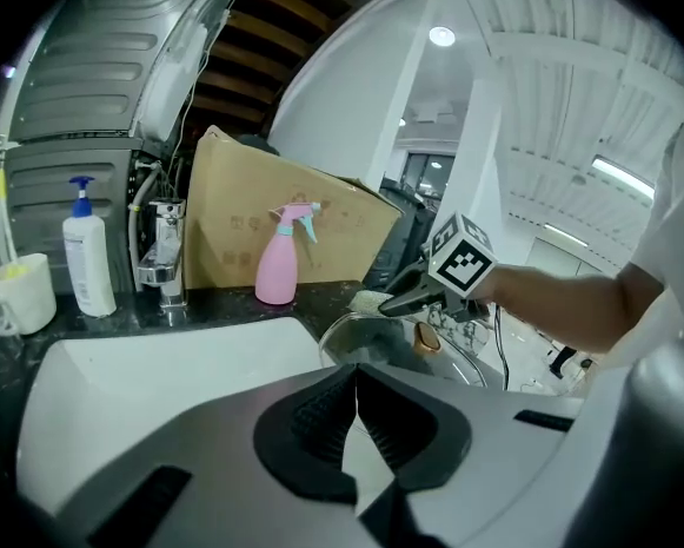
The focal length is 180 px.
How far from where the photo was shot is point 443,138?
423.4 centimetres

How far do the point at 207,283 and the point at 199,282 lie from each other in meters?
0.017

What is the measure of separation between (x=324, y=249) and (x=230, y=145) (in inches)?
11.82

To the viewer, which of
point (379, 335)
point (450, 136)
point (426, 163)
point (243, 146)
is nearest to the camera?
point (243, 146)

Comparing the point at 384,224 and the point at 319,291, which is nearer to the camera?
the point at 319,291

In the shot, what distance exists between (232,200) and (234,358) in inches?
10.14

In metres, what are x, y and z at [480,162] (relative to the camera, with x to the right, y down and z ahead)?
(1.023, -0.847, 0.984)

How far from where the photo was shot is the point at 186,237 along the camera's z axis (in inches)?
10.59

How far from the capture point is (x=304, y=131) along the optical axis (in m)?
1.116

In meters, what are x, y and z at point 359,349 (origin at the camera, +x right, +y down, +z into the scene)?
(0.029, 0.129, 0.288)

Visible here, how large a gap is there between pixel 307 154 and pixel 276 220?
997mm

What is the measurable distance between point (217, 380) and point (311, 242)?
0.327 metres

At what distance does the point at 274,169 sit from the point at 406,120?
7416 millimetres

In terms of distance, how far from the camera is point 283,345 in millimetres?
265

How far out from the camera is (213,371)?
0.185 metres

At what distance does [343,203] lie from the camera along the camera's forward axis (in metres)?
0.402

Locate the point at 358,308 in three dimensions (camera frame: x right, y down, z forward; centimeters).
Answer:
(3.1, 6.4, 32.6)

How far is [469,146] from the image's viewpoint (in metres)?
1.030

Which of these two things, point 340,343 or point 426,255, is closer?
point 426,255

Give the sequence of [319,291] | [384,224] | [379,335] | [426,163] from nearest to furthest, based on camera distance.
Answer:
[379,335] < [319,291] < [384,224] < [426,163]

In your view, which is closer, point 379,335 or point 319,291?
point 379,335

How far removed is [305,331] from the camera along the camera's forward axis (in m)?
0.312

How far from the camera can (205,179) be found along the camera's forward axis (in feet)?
0.786
